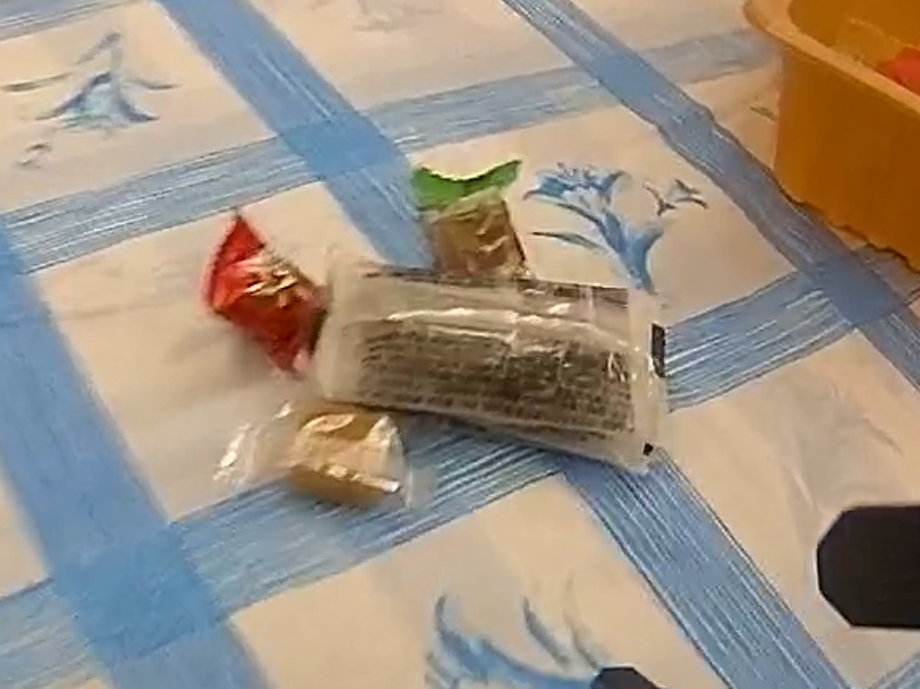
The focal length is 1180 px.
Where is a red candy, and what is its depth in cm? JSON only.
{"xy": [248, 285], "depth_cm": 27.7}
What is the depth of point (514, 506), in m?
0.271
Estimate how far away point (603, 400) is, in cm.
27.2
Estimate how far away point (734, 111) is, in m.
0.389
